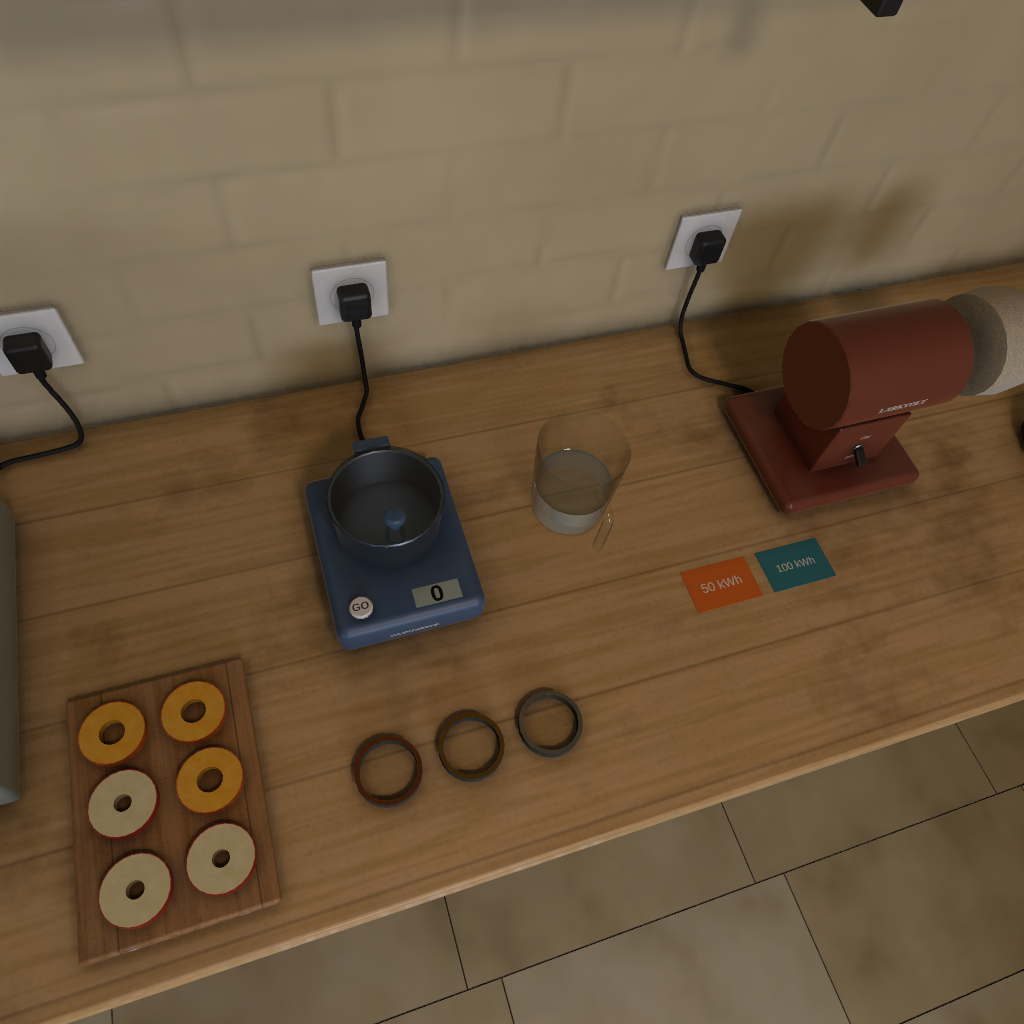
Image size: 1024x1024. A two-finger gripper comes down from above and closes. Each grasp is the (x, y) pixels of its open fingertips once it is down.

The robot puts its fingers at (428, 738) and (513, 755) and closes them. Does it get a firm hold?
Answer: Yes

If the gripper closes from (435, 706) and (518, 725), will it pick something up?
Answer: No

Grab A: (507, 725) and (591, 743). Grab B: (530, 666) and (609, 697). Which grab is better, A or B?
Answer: A

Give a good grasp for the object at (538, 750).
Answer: [[510, 704], [588, 745]]

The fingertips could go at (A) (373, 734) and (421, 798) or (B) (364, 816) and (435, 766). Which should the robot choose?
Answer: A

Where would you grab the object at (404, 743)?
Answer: [[358, 803], [415, 738]]

